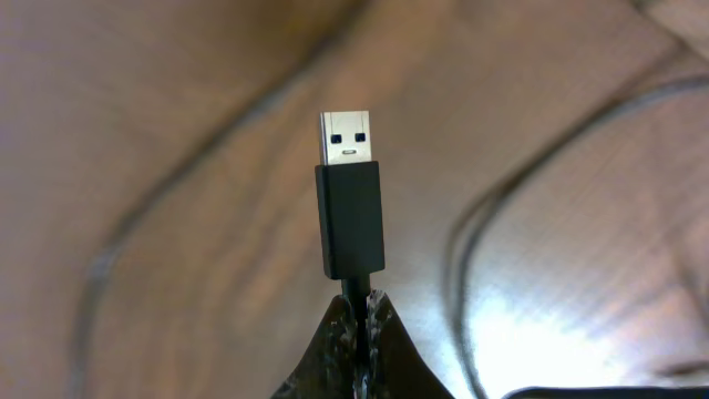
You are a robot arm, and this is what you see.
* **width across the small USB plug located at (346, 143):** 13 mm.
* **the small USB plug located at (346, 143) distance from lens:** 90 mm.
